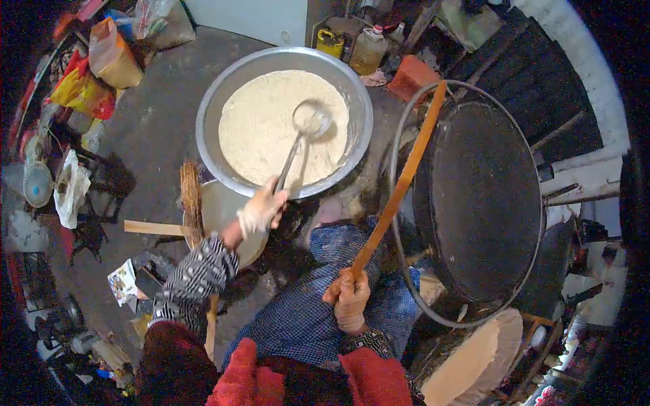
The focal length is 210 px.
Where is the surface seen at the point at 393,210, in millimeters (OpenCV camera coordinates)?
(129, 16, 345)

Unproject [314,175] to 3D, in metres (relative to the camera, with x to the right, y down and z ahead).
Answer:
(-0.012, -0.078, 0.638)

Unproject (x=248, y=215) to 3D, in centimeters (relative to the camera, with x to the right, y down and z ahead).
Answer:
(-13.2, 2.6, 37.5)

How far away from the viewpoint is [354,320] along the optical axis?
35.1 cm

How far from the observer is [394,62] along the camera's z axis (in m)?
0.930

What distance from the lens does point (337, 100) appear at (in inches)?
26.88

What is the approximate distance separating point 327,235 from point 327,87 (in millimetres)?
521

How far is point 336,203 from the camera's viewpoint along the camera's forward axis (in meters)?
0.921

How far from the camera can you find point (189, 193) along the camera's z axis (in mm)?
487

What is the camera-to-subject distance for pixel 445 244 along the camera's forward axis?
413 millimetres

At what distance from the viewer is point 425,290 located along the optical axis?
0.911 meters

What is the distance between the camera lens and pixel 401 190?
337mm

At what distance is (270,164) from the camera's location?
64.0 cm
